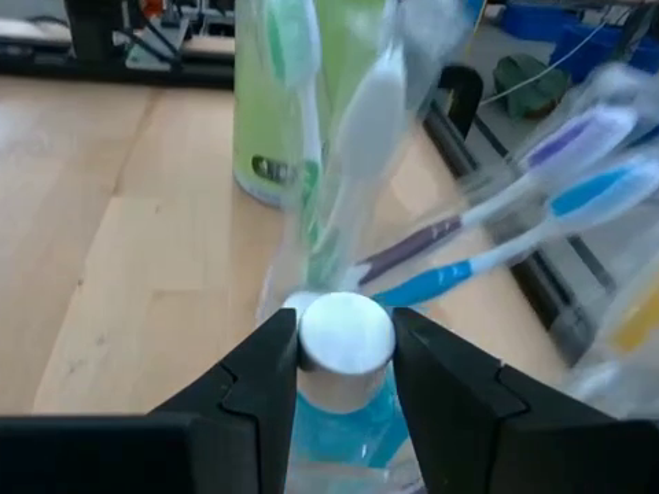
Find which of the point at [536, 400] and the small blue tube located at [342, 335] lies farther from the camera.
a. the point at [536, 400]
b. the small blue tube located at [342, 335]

b

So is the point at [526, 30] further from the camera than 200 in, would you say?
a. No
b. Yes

a

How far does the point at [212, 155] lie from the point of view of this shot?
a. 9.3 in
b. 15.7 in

b

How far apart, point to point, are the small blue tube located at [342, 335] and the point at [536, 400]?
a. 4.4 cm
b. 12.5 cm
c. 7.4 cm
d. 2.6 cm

a

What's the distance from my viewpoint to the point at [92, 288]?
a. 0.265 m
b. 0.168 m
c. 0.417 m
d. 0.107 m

a

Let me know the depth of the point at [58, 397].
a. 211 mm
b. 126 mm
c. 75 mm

a

